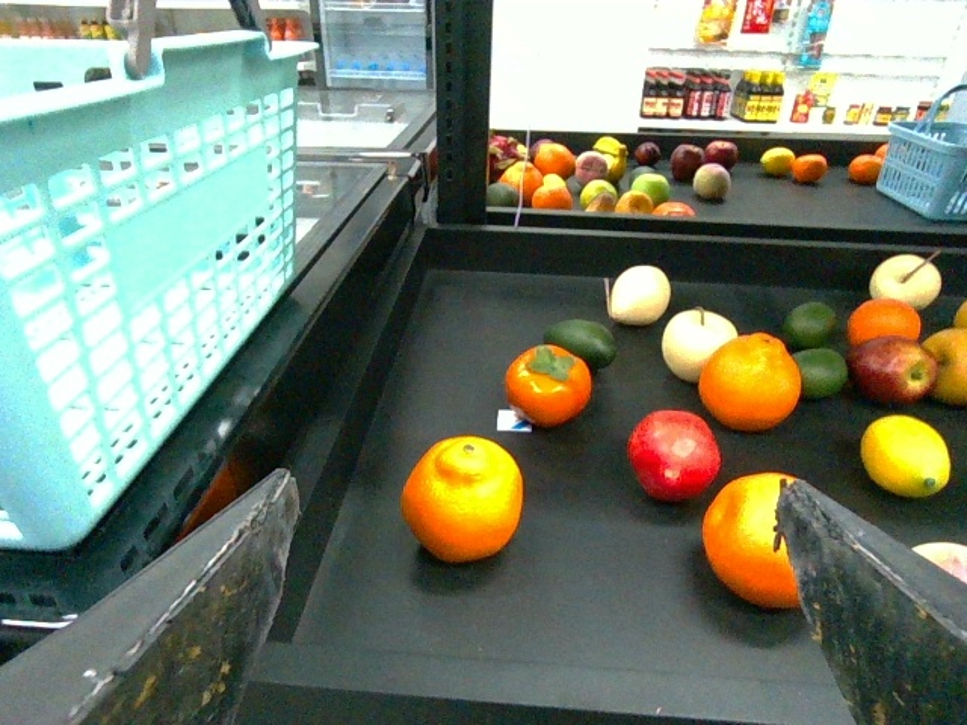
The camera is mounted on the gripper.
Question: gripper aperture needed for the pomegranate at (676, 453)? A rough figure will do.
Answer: It measures about 78 mm.

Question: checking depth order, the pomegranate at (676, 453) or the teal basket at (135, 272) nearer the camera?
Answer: The teal basket, I think.

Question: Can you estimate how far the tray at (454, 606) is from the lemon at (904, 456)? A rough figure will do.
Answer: Around 426 mm.

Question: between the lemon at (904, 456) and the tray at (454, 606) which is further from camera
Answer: the lemon

